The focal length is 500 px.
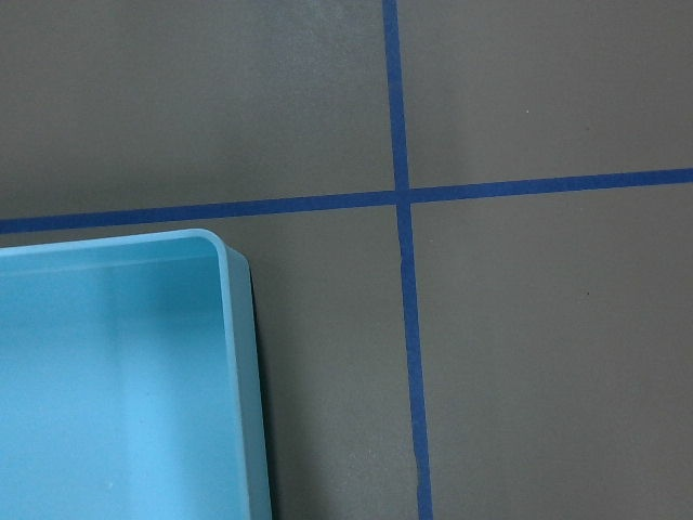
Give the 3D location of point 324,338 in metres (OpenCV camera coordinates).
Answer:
(-0.016, 0.058, 0.358)

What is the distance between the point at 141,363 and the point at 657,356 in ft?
1.215

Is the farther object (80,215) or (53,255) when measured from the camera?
(80,215)

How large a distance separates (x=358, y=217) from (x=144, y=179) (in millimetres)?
156

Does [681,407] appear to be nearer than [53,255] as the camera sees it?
No

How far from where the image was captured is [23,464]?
356mm

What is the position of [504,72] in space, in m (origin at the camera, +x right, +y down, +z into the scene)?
(0.113, -0.133, 0.358)

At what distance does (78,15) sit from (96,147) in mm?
97

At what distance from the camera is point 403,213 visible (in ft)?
1.175

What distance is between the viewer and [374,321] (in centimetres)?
35.8

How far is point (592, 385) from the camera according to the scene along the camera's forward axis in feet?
1.176

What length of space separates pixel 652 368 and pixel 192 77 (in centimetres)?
39.1

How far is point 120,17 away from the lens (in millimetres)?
358

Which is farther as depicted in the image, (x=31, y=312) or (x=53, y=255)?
(x=31, y=312)

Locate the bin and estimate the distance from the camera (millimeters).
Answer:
(222, 255), 253 millimeters

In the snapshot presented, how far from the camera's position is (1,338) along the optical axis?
35.7 centimetres

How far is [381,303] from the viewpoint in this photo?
358mm

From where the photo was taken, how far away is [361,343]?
1.176 ft
